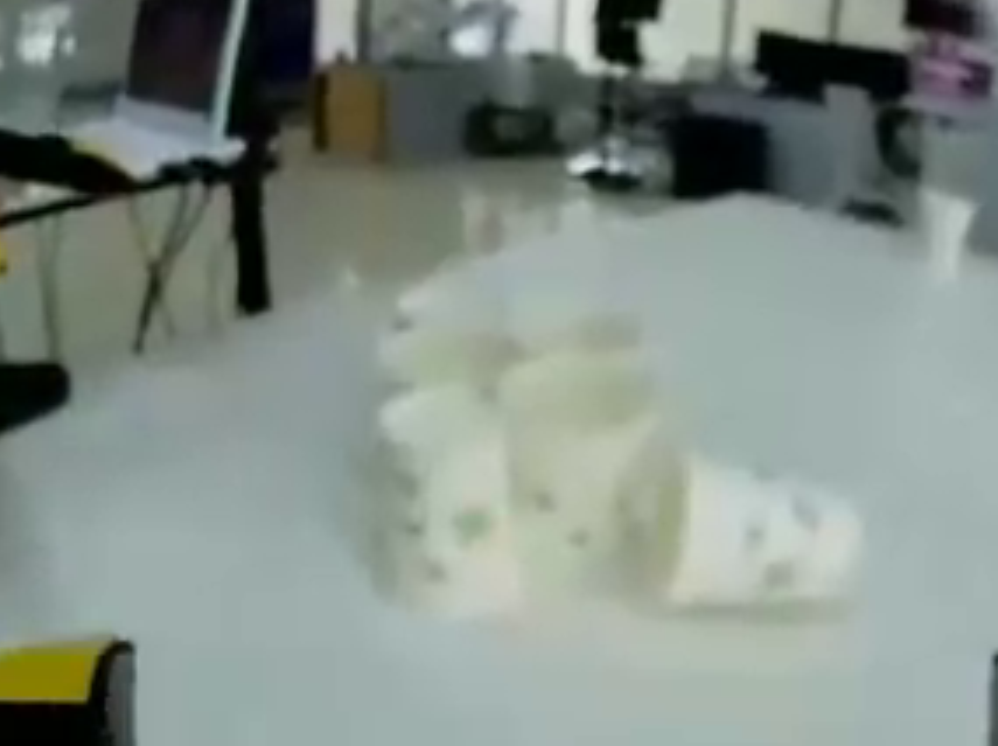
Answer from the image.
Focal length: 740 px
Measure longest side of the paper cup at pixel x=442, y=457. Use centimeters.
approximately 10 cm

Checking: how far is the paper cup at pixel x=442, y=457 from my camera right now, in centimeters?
approximately 29 cm

